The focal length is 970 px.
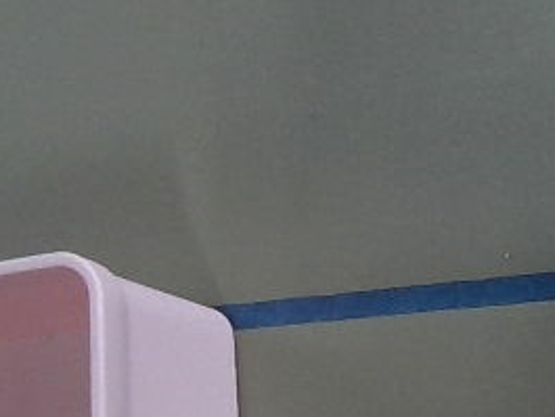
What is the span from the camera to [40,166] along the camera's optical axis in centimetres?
42.8

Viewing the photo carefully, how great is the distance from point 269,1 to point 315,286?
4.65 inches

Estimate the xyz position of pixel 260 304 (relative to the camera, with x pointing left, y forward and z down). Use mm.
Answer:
(6, 378, 37)

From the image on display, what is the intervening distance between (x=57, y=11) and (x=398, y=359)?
0.21 m

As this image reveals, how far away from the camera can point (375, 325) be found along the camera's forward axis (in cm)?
35.8

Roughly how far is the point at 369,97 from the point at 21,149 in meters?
0.16

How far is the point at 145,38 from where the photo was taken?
1.370 feet

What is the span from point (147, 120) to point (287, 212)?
0.07 meters

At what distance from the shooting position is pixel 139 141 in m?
0.41

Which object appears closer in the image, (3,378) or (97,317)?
(97,317)

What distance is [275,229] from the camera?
0.38m

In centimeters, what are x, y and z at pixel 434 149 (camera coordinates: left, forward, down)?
(-5.9, 35.9, -2.2)

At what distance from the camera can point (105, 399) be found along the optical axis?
11.13 inches

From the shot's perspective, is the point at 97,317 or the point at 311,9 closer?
the point at 97,317

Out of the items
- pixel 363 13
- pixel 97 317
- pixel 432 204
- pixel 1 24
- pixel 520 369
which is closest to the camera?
pixel 97 317

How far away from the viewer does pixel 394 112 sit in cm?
36.8

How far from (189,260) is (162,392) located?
0.282ft

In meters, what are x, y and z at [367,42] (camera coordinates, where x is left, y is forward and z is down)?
(-0.035, 0.376, -0.065)

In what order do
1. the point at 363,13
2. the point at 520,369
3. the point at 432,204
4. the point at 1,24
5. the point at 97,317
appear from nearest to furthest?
the point at 97,317 < the point at 520,369 < the point at 432,204 < the point at 363,13 < the point at 1,24

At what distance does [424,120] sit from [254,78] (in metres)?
0.07

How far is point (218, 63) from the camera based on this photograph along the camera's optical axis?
0.40 meters

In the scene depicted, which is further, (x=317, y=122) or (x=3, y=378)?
(x=3, y=378)

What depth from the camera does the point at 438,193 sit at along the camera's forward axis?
35.6cm
